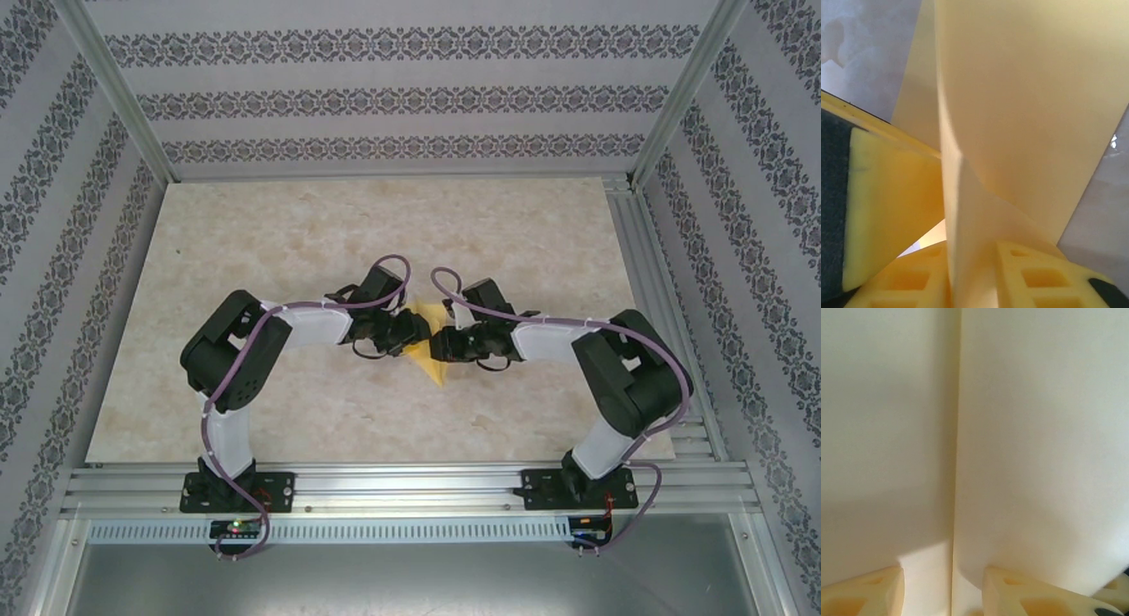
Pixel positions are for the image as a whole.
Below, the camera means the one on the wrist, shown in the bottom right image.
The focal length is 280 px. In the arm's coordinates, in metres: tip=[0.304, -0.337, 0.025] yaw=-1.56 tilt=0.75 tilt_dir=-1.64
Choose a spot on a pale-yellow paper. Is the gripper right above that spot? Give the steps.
Pale-yellow paper: at (1035, 448)
Spot straight below the gripper: (926, 566)
Gap right in the image ≈ 0.039 m
Gap up in the image ≈ 0.039 m
Image right, in the arm's axes = (cos(yaw), sin(yaw)) = (cos(-1.56), sin(-1.56)) = (0.011, -1.000)
Image up, in the arm's axes = (-sin(yaw), cos(yaw)) = (1.000, 0.011)
Move = gap right × image right + gap up × image up = 0.039 × (0.011, -1.000) + 0.039 × (1.000, 0.011) = (0.039, -0.039) m
Goal = tip + move = (0.304, -0.337) + (0.039, -0.039) = (0.343, -0.376) m
Length of the move = √(0.039² + (-0.039)²) = 0.055 m
Lined up (within 0.02 m)? 0.055 ≥ 0.02, so no
